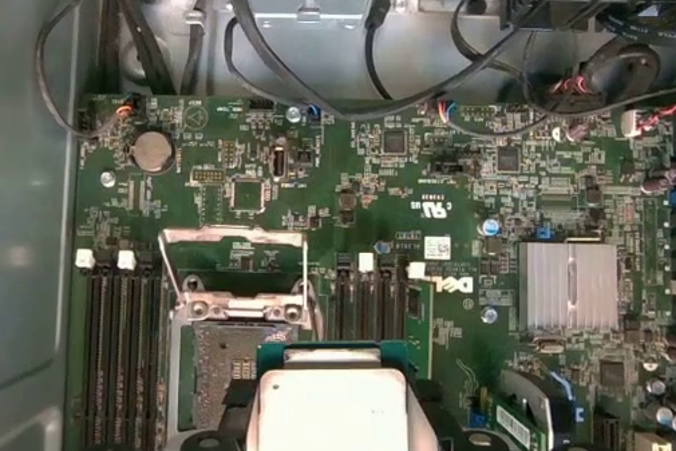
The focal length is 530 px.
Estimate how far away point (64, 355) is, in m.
0.27
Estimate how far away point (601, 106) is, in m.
0.27
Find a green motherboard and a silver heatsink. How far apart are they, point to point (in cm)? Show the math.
Green motherboard: at (427, 221), depth ≈ 26.8 cm
Silver heatsink: at (569, 281), depth ≈ 25.6 cm
Gap across the image ≈ 7.2 cm
Depth gap = 26.8 - 25.6 = 1.2 cm
Distance = √(gap across the image² + depth gap²) = √(7.2² + 1.2²) = 7.3 cm
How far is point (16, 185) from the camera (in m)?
0.22
